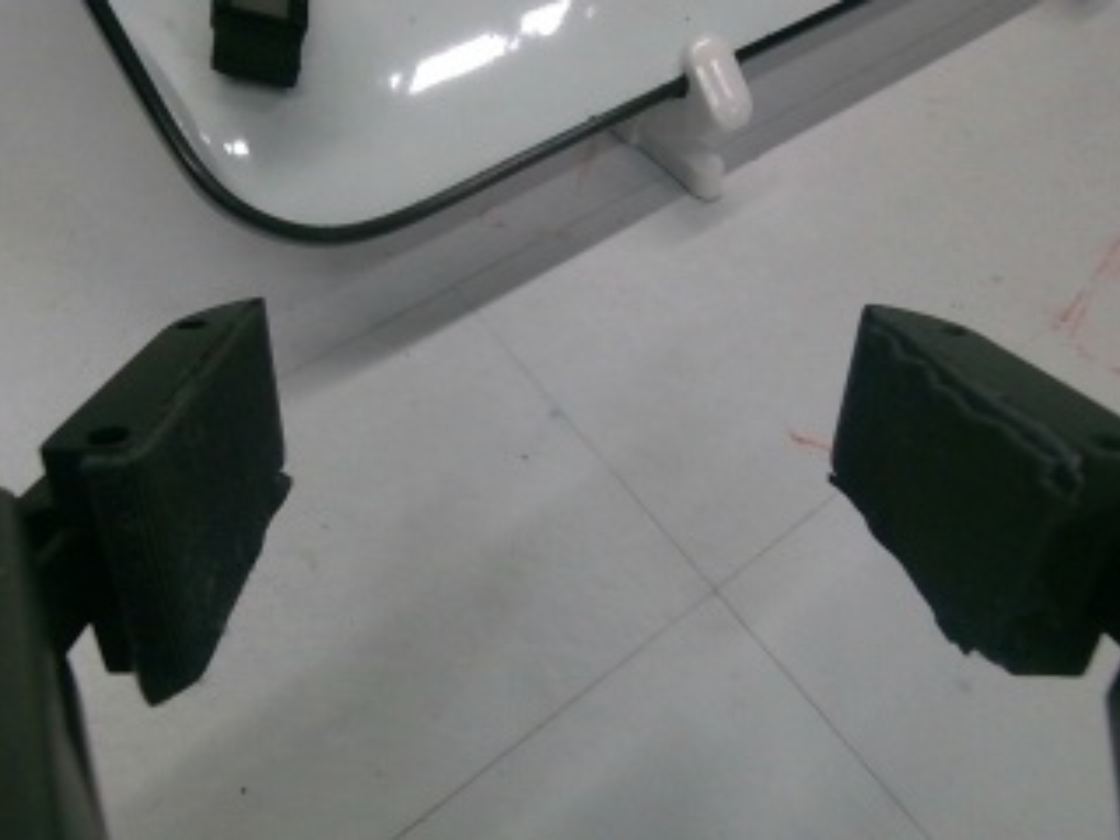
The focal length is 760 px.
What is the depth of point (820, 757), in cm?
13.3
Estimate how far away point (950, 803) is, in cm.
13.0
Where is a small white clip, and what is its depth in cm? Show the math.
Location: (677, 131)
Opposite edges: (667, 168), (741, 75)
Span in the image = √((741 - 667)² + (168 - 75)²) = 119 px
Real span ≈ 3.1 cm
Depth = focal length · real span / span in the image = 760 · 3.1 / 119 = 19.8 cm
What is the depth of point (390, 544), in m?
0.15
